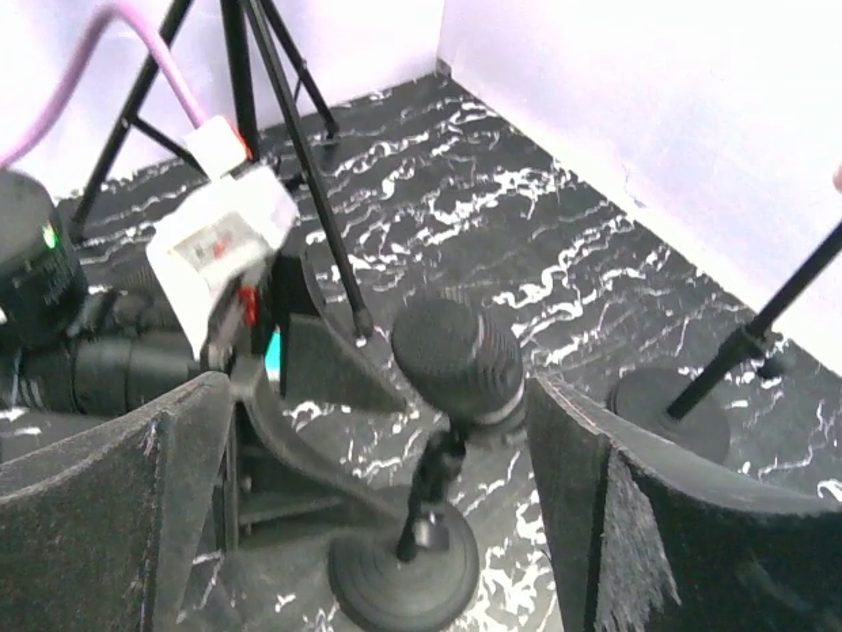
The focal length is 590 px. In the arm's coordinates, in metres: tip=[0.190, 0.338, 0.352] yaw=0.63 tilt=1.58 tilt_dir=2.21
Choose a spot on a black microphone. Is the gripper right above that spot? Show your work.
Black microphone: pixel (454, 351)
Spot straight below the gripper: below the picture
Offset right in the picture ≈ 0.028 m
Offset up in the picture ≈ 0.037 m
Picture right, in the arm's axes = (cos(yaw), sin(yaw)) = (cos(0.63), sin(0.63)) = (0.808, 0.589)
Picture up, in the arm's axes = (-sin(yaw), cos(yaw)) = (-0.589, 0.808)
Move = offset right × picture right + offset up × picture up = 0.028 × (0.808, 0.589) + 0.037 × (-0.589, 0.808) = (0.001, 0.046) m
New position = tip + move = (0.190, 0.338) + (0.001, 0.046) = (0.191, 0.384) m
Length of the move = √(0.001² + 0.046²) = 0.046 m
Lined up (within 0.02 m)? 0.046 ≥ 0.02, so no
